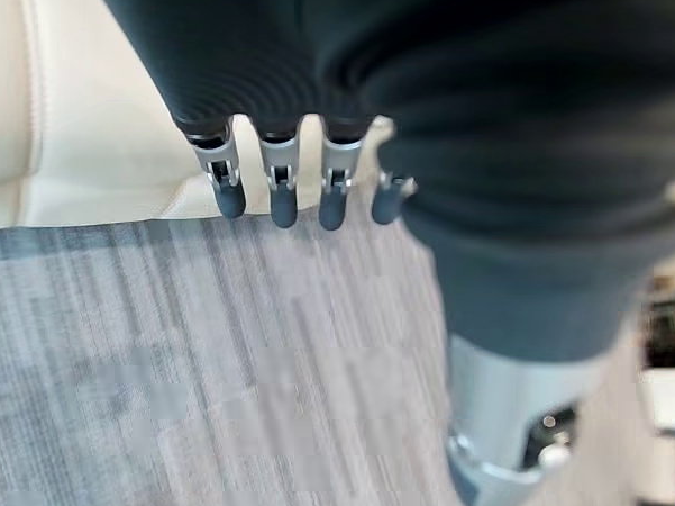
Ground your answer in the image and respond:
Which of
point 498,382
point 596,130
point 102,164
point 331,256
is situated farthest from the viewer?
point 331,256

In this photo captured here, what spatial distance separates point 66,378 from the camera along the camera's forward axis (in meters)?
0.48

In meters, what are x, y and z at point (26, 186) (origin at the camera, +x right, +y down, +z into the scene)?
(-0.309, -0.066, 0.356)

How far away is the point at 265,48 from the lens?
6.3 centimetres

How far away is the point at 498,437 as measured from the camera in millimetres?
77

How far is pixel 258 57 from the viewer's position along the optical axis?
6.6 centimetres

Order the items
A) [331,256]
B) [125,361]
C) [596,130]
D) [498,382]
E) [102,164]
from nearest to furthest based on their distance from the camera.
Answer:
1. [596,130]
2. [498,382]
3. [102,164]
4. [125,361]
5. [331,256]

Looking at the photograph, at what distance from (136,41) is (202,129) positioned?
0.189ft

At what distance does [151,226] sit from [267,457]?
0.47 metres

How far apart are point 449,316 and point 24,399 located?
1.944 feet

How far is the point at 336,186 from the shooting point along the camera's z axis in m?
0.20

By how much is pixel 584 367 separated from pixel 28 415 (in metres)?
0.61

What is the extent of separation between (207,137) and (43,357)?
0.51 m

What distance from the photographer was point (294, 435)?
2.291ft

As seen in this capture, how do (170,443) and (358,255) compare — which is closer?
(170,443)

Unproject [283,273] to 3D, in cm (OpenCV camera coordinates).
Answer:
(-11.9, 4.7, 77.3)

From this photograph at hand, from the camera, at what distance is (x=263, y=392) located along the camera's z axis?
672 mm

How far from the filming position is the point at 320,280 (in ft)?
2.77

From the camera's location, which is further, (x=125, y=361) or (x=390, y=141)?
(x=125, y=361)

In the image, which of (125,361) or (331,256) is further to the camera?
(331,256)

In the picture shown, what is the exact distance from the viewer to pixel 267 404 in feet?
2.21

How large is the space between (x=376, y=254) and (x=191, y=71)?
95.6 centimetres

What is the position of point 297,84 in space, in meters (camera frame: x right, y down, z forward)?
(-0.008, -0.034, 0.074)
